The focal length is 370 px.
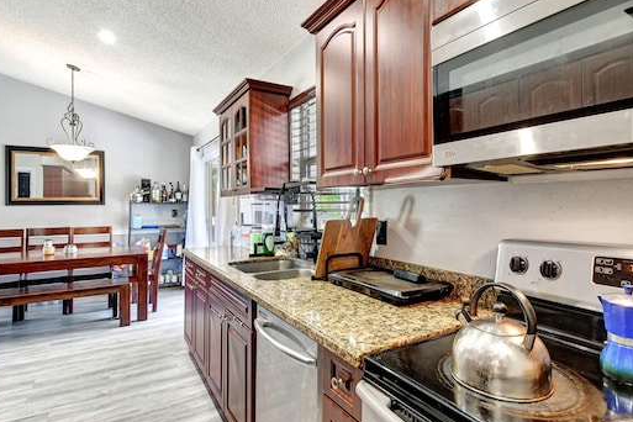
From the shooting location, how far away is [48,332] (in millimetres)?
3888

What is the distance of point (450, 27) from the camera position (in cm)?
100

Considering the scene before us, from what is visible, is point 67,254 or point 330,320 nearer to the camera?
point 330,320

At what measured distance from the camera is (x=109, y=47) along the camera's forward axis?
3430 mm

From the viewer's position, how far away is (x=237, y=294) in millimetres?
1840

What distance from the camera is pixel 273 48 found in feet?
9.46

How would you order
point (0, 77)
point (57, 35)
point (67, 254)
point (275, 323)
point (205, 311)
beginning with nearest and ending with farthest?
point (275, 323) < point (205, 311) < point (57, 35) < point (67, 254) < point (0, 77)

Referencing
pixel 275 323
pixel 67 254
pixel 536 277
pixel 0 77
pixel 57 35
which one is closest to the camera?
pixel 536 277

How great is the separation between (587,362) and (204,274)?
7.01 ft

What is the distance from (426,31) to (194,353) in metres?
2.71

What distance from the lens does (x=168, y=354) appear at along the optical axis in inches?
128

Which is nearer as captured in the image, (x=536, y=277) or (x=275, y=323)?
(x=536, y=277)

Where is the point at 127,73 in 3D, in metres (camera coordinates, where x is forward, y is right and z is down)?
(3.98, -1.99, -1.46)

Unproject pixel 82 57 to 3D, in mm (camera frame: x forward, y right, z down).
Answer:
(3825, -2357, -1559)

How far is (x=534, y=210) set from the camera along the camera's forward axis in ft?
3.95

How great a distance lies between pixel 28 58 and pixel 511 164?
511 centimetres

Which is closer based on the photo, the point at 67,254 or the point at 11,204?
the point at 67,254

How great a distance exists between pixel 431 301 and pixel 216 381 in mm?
1483

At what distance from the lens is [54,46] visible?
368cm

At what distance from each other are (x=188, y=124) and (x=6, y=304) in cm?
300

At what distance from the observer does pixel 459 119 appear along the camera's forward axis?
99 cm

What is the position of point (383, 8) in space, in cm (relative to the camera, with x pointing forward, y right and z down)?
(139, 26, -80)

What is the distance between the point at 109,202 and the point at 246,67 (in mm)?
3544
